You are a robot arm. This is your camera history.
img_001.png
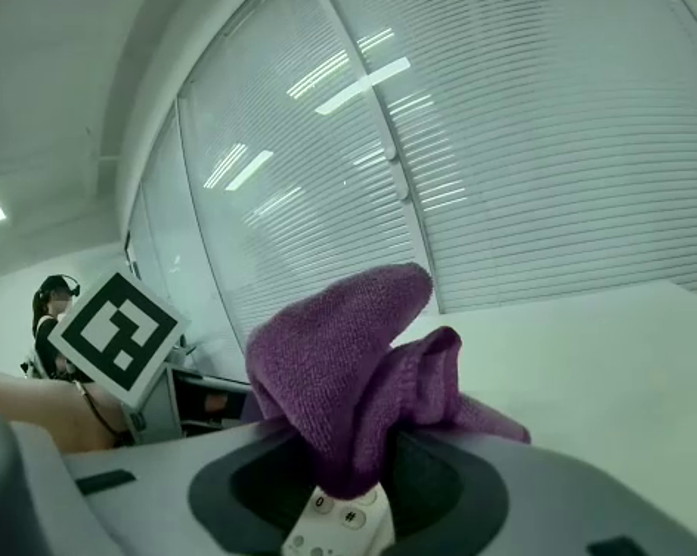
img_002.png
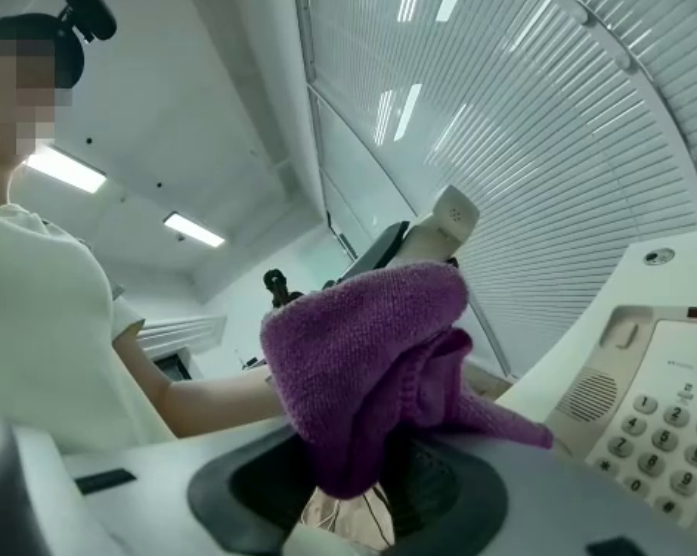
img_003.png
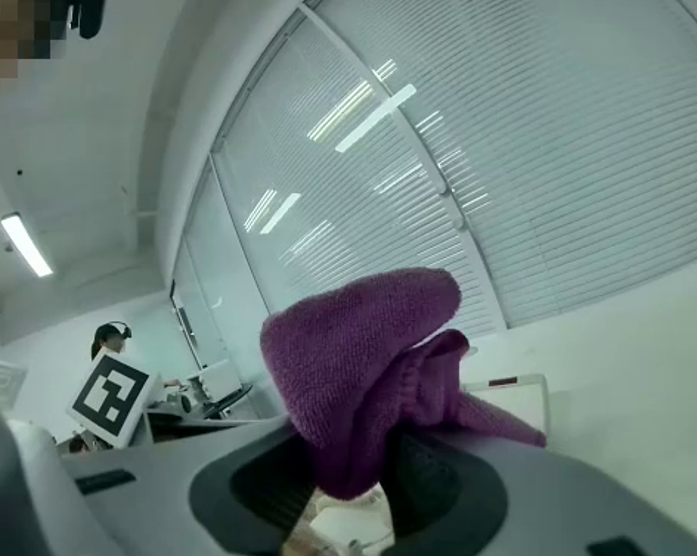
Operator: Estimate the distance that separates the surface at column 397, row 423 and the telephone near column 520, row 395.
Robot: Roughly 25.4 cm
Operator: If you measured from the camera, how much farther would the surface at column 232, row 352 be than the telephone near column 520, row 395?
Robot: Roughly 157.5 cm
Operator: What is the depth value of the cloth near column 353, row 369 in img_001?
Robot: Roughly 8.2 cm
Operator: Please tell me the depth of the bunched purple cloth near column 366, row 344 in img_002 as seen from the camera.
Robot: Roughly 7.6 cm
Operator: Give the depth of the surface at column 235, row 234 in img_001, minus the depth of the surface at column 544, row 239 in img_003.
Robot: 49.3 cm
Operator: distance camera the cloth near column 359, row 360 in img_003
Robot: Roughly 7.4 cm
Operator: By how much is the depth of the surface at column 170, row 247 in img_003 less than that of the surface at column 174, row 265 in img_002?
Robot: 118.2 cm
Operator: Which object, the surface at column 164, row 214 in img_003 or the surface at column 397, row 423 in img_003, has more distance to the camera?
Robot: The surface at column 164, row 214 in img_003
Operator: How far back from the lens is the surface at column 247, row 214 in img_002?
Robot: Roughly 387.3 cm
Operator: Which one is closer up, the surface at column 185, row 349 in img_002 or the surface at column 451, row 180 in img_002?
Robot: The surface at column 451, row 180 in img_002
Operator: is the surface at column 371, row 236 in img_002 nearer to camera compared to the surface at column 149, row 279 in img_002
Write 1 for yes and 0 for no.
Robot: 1
